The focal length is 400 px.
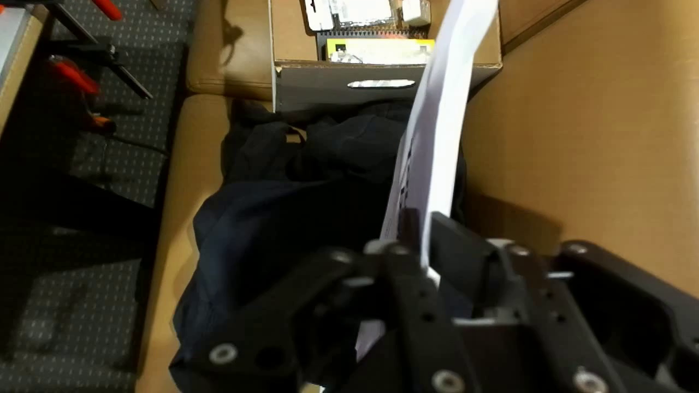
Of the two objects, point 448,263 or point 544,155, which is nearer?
point 448,263

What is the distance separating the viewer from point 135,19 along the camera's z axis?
130.2 centimetres

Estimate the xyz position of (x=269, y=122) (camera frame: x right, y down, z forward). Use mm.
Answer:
(-142, -128, 685)

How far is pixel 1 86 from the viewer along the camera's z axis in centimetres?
43.7

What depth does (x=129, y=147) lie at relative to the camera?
122.3 centimetres

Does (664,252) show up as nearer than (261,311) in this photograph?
No

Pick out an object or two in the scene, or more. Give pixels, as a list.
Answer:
- bag [451, 104]

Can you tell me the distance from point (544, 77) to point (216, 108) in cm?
56.5

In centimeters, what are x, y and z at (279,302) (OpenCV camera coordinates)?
(-1.9, 2.7, 10.2)

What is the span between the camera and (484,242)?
134 millimetres

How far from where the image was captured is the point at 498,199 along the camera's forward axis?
21.55 inches

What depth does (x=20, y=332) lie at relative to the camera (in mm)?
1106

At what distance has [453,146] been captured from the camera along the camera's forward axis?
0.557 ft

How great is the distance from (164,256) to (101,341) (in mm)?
611

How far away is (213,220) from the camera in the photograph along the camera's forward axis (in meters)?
0.573

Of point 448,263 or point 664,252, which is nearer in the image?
point 448,263

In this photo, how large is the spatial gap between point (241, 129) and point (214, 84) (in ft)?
0.523

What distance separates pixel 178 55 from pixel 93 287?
2.452ft
